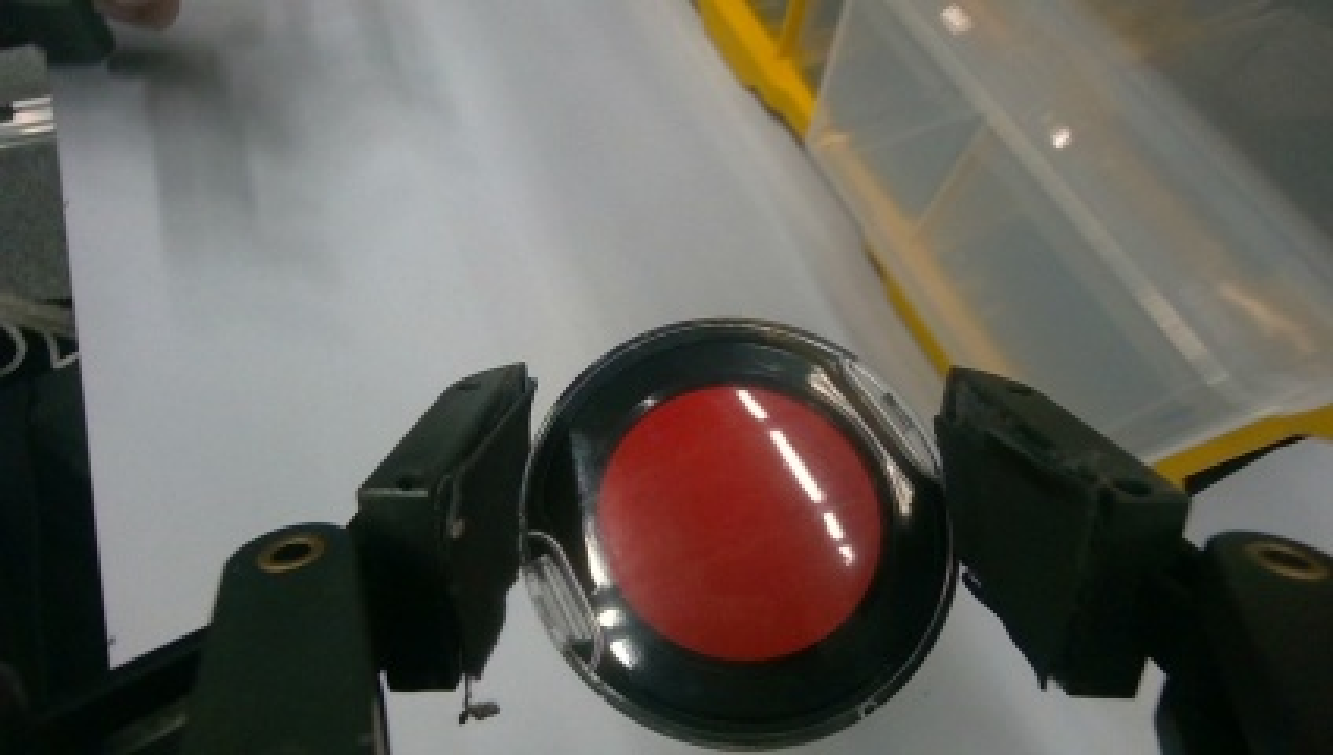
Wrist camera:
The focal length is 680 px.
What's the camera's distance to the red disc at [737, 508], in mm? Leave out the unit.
82

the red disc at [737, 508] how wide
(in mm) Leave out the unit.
33

